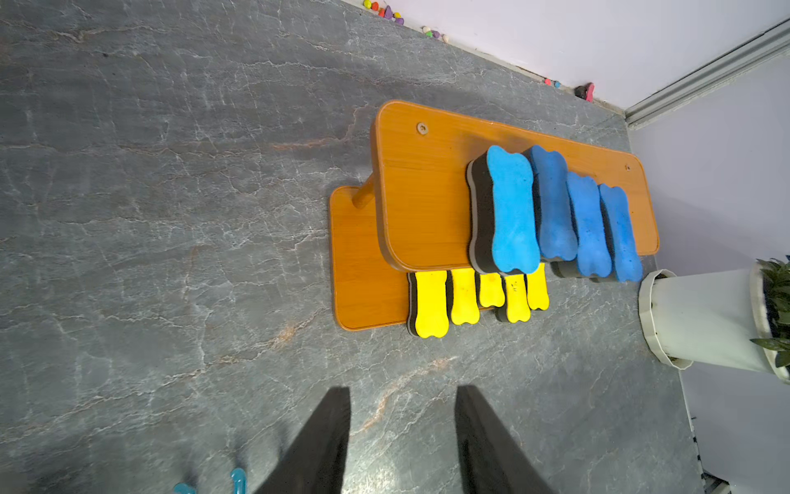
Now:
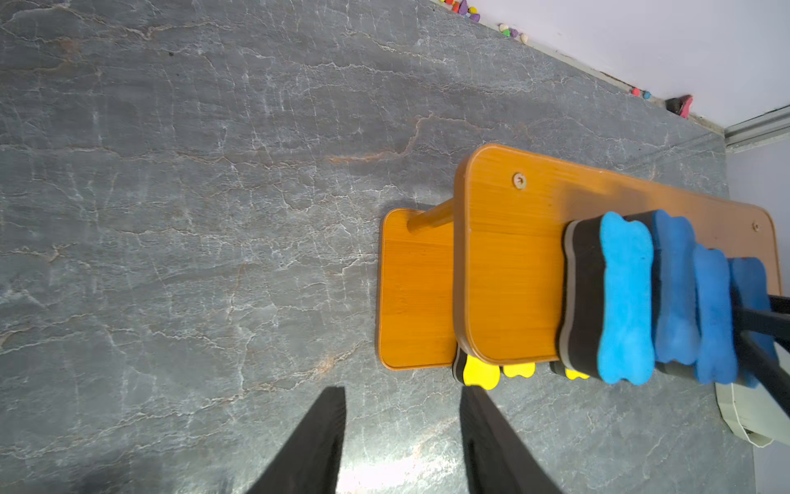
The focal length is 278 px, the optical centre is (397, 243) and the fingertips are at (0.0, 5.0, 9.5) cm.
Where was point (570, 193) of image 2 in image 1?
[467, 139]
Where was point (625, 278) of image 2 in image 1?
[510, 193]
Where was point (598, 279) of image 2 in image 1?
[489, 194]
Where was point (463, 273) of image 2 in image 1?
[381, 200]
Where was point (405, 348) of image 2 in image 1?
[361, 310]
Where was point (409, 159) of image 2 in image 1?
[350, 143]
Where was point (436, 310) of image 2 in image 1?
[387, 275]
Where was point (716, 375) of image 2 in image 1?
[595, 269]
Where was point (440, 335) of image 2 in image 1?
[392, 296]
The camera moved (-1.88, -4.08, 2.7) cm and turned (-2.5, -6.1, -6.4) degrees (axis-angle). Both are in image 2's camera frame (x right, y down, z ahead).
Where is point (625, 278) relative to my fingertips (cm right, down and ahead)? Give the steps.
In image 1: (510, 193)
Lens distortion: small
With the camera's turn undone = (510, 193) rotated by (2.5, 6.1, 6.4) degrees = (553, 193)
Parallax in y = 193 - 278 = -85 px
Pixels from centre = 193 - 243 = -50 px
Depth = (focal length × move down - pixels from centre × move ahead) / parallax = (278 × (-4.08) - (-50) × 2.7) / (-85) = (-1134.24 - (-135)) / (-85) = -999.24 / (-85) = 11.8 cm
Right of the camera = (x - centre x) × depth / focal length = (625 - 397) × 11.8 / 278 = 9.7 cm
Down from the camera = (y - centre y) × depth / focal length = (278 - 243) × 11.8 / 278 = 1.5 cm
From the fingertips = (right, down, depth) - fingertips = (9.7, 1.5, 11.8) - (0.0, 5.0, 9.5) = (9.7, -3.5, 2.3) cm
Would closing now pinch that exact spot? no
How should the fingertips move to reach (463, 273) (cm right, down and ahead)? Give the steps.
In image 1: (381, 200)
Lens distortion: small
With the camera's turn undone = (381, 200) rotated by (2.5, 6.1, 6.4) degrees = (416, 188)
Parallax in y = 188 - 273 = -85 px
Pixels from centre = 188 - 243 = -55 px
Depth = (focal length × move down - pixels from centre × move ahead) / parallax = (278 × (-4.08) - (-55) × 2.7) / (-85) = (-1134.24 - (-148.5)) / (-85) = -985.74 / (-85) = 11.6 cm
Right of the camera = (x - centre x) × depth / focal length = (463 - 397) × 11.6 / 278 = 2.8 cm
Down from the camera = (y - centre y) × depth / focal length = (273 - 243) × 11.6 / 278 = 1.3 cm
From the fingertips = (right, down, depth) - fingertips = (2.8, 1.3, 11.6) - (0.0, 5.0, 9.5) = (2.8, -3.7, 2.1) cm
Would closing now pinch that exact spot? no
